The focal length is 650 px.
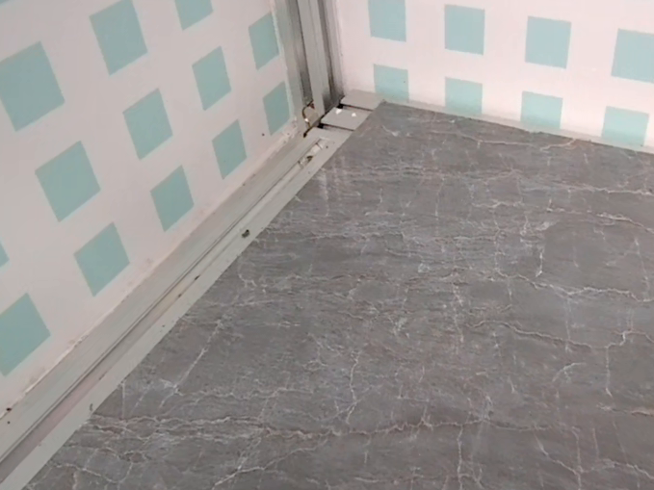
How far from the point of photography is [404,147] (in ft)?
1.35

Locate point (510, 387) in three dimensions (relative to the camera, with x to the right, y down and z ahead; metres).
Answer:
(0.078, 0.056, 0.260)

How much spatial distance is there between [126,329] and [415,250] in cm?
14.9

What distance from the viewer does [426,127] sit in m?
0.43

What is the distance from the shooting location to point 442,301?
0.992 ft

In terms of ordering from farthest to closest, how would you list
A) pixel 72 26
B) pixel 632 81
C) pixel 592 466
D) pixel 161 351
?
pixel 632 81, pixel 72 26, pixel 161 351, pixel 592 466

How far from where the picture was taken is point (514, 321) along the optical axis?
287 millimetres

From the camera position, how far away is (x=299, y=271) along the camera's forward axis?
0.33 meters

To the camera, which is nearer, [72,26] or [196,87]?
[72,26]

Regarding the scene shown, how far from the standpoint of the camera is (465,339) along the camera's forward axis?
28.3cm

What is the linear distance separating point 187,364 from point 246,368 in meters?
0.03

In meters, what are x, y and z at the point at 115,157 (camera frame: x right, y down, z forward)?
(-0.113, -0.045, 0.390)

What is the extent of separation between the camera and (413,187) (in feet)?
1.23

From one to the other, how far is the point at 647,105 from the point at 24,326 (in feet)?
1.27

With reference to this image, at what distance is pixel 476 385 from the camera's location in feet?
0.86

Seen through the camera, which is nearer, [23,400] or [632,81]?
[23,400]

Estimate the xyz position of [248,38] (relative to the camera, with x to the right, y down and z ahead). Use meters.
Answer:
(-0.049, -0.132, 0.467)

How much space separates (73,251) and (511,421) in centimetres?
25.3

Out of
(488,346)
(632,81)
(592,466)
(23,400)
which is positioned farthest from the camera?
(632,81)

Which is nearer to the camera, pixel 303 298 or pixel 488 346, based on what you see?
pixel 488 346

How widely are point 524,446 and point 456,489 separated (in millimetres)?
32

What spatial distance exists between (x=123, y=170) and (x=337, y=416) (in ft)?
0.68

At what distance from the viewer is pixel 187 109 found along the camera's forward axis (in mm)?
430
